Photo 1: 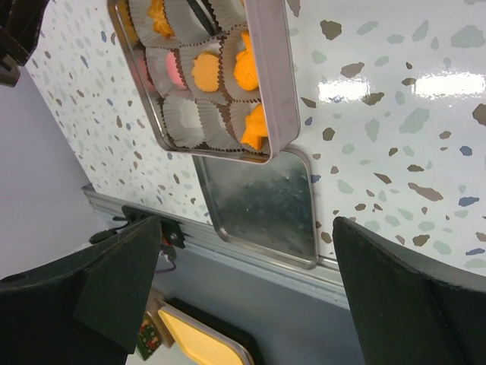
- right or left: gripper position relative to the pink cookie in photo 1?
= right
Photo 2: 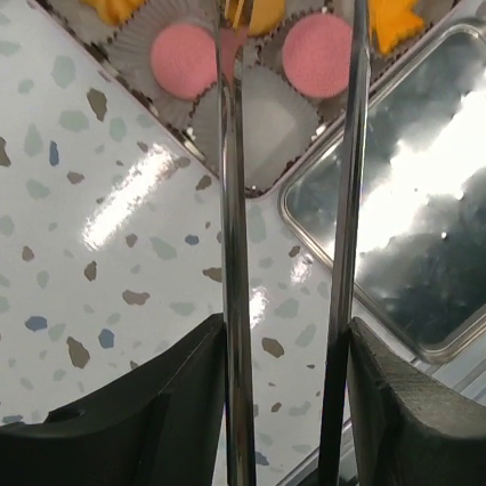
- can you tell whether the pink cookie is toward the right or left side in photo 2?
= right
